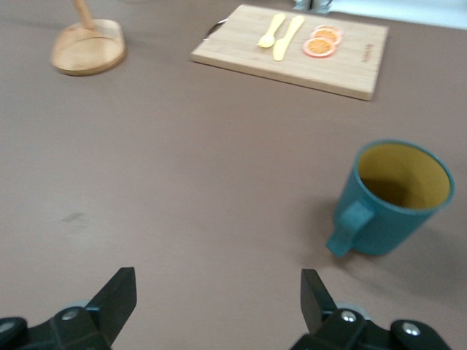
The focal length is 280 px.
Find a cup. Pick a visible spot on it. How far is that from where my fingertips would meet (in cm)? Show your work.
Where the fingertips would meet: pixel (218, 284), depth ≈ 16.4 cm
Cup: pixel (398, 185), depth ≈ 30.1 cm
Forward = object depth - fingertip depth = 30.1 - 16.4 = 13.7 cm
Right of the fingertips ≈ 18.4 cm
Down from the fingertips ≈ -5.4 cm
Distance = sqrt(forward^2 + right^2 + down^2) = sqrt(13.7^2 + 18.4^2 + (-5.4)^2) = 23.6 cm
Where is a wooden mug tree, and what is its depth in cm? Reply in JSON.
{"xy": [90, 47], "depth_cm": 56.8}
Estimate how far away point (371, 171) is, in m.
0.30
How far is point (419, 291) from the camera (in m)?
0.28
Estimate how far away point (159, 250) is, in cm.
30.8
